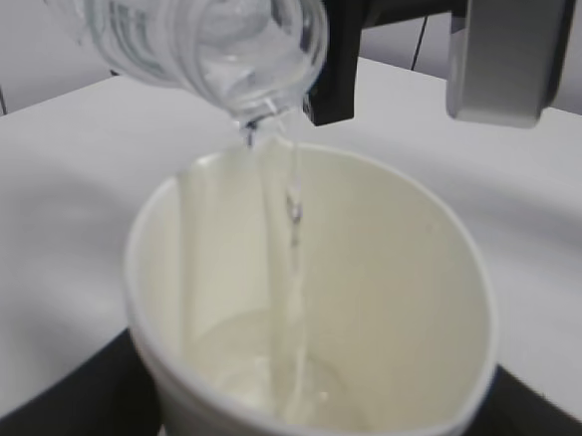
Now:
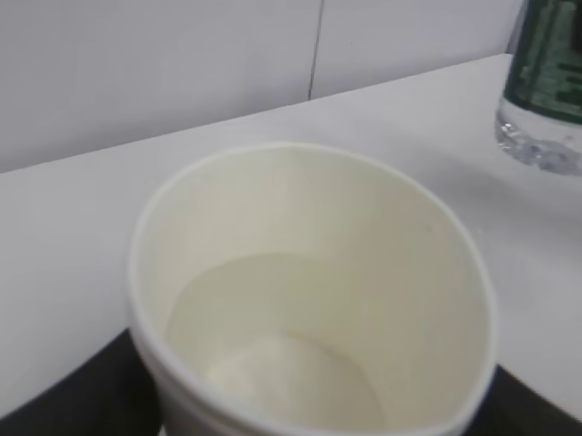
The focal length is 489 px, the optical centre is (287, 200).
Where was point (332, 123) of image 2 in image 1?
[22, 139]
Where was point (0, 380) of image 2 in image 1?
out of view
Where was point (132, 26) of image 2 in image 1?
out of view
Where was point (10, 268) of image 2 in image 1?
out of view
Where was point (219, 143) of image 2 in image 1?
out of view
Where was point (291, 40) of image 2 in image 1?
out of view
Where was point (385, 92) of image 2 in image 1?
[102, 90]
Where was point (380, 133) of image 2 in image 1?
[83, 140]
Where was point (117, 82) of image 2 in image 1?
out of view
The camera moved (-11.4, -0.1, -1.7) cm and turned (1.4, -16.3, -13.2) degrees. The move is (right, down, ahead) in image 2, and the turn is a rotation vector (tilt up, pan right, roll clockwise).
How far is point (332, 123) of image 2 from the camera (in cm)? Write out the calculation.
Match in image 1: (22, 139)
Lens distortion: small
With the camera's turn undone = (22, 139) rotated by (-1.4, 16.3, 13.2) degrees = (198, 118)
Shift in x = 198 - 332 = -134 px
Pixels from centre = 198 - 287 = -89 px
Depth = (focal length * move right - pixels from centre * move ahead) / shift = (489 * (-11.4) - (-89) * (-1.7)) / (-134) = (-5574.6 - 151.3) / (-134) = -5725.9 / (-134) = 42.7 cm
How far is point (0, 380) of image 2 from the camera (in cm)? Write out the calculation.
Match in image 1: out of view, so can't triangulate
Estimated depth ≈ 19.8 cm
